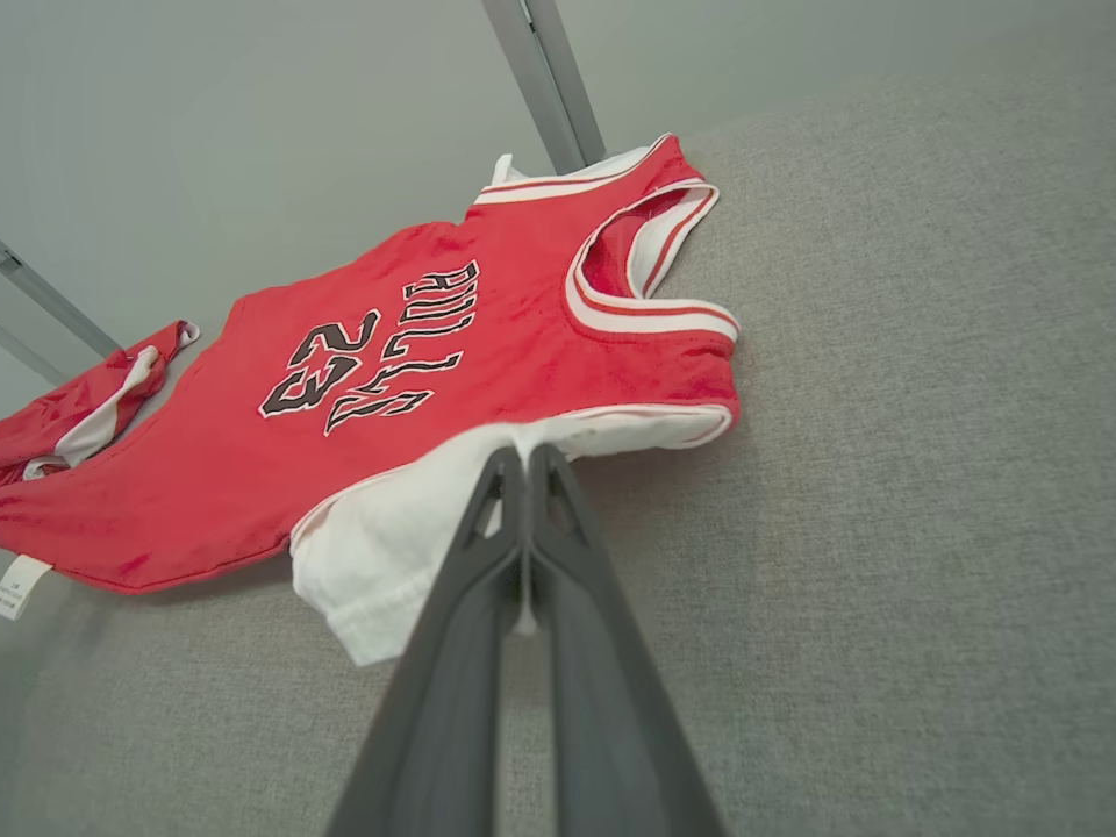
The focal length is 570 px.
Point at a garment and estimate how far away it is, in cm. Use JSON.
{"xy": [487, 338], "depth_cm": 29.9}
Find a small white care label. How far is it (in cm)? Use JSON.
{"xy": [22, 573], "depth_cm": 29.2}
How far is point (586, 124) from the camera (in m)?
0.696
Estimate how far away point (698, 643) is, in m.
0.171
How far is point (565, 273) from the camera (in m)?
0.306
